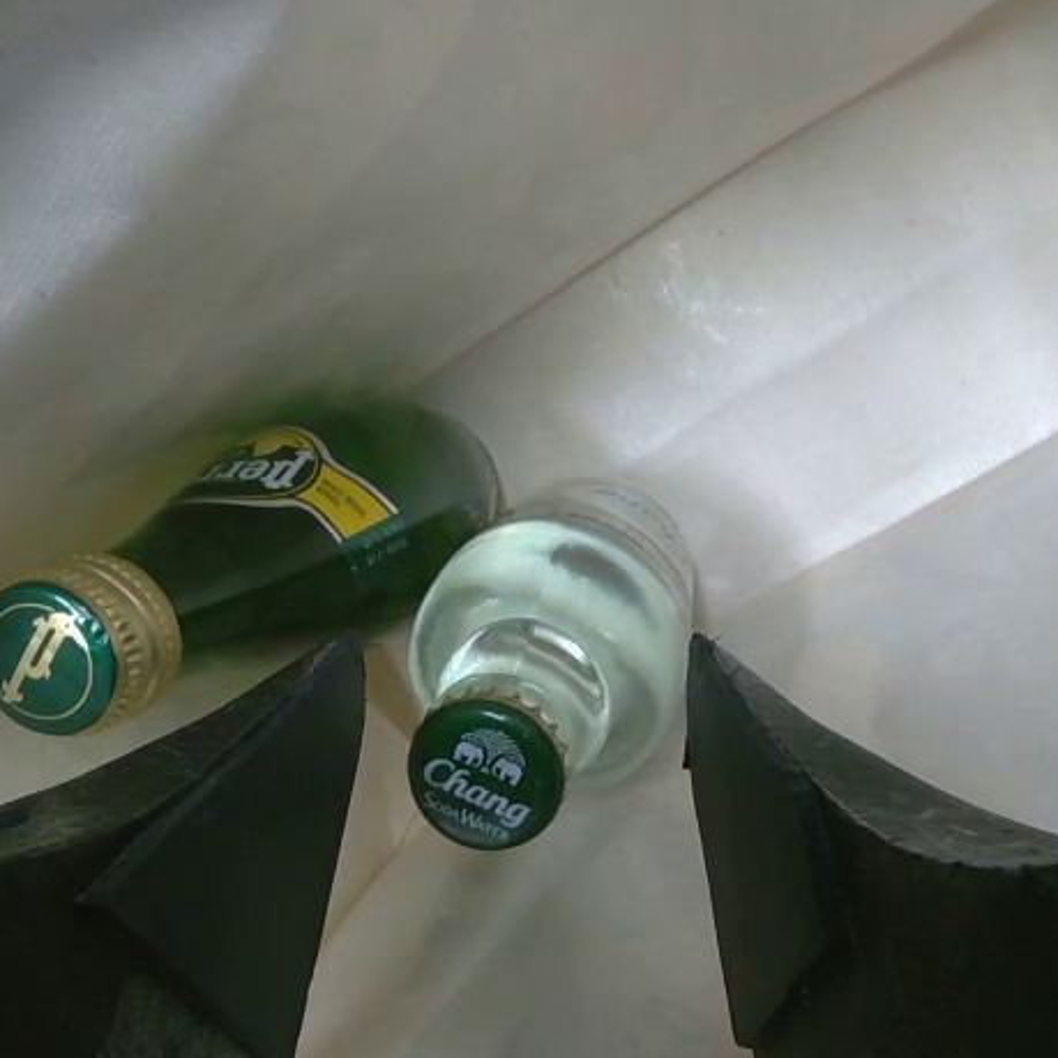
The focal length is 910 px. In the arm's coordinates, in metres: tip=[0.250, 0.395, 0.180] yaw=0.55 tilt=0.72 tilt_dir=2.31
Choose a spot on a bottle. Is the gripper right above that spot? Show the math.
Bottle: at (547, 660)
Where the gripper would land: (557, 607)
Gap right in the image ~ 0.000 m
Gap up in the image ~ -0.007 m
Image right, in the arm's axes = (cos(yaw), sin(yaw)) = (cos(0.55), sin(0.55)) = (0.853, 0.523)
Image up, in the arm's axes = (-sin(yaw), cos(yaw)) = (-0.523, 0.853)
Move = gap right * image right + gap up * image up = 0.000 * (0.853, 0.523) + (-0.007) * (-0.523, 0.853) = (0.004, -0.006) m
New position = tip + move = (0.250, 0.395) + (0.004, -0.006) = (0.254, 0.389) m
Distance to move = sqrt(0.004**2 + (-0.006)**2) = 0.007 m
Lined up (within 0.02 m)? 0.007 < 0.02, so yes
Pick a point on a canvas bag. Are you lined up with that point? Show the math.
Canvas bag: at (886, 280)
Where the gripper would land: (557, 607)
Gap right in the image ~ 0.081 m
Gap up in the image ~ 0.076 m
Image right, in the arm's axes = (cos(yaw), sin(yaw)) = (cos(0.55), sin(0.55)) = (0.853, 0.523)
Image up, in the arm's axes = (-sin(yaw), cos(yaw)) = (-0.523, 0.853)
Move = gap right * image right + gap up * image up = 0.081 * (0.853, 0.523) + 0.076 * (-0.523, 0.853) = (0.029, 0.107) m
New position = tip + move = (0.250, 0.395) + (0.029, 0.107) = (0.279, 0.502) m
Distance to move = sqrt(0.029**2 + 0.107**2) = 0.111 m
Lined up (within 0.02 m)? 0.111 >= 0.02, so no
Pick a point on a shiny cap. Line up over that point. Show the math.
Shiny cap: at (77, 644)
Where the gripper would land: (557, 607)
Gap right in the image ~ -0.063 m
Gap up in the image ~ 0.006 m (as if seen from straight overhead; perspective puts the point's pixel below the landing spot)
Image right, in the arm's axes = (cos(yaw), sin(yaw)) = (cos(0.55), sin(0.55)) = (0.853, 0.523)
Image up, in the arm's axes = (-sin(yaw), cos(yaw)) = (-0.523, 0.853)
Move = gap right * image right + gap up * image up = -0.063 * (0.853, 0.523) + 0.006 * (-0.523, 0.853) = (-0.057, -0.028) m
New position = tip + move = (0.250, 0.395) + (-0.057, -0.028) = (0.193, 0.367) m
Distance to move = sqrt((-0.057)**2 + (-0.028)**2) = 0.064 m
Lined up before the move (within 0.02 m)? 0.064 >= 0.02, so no
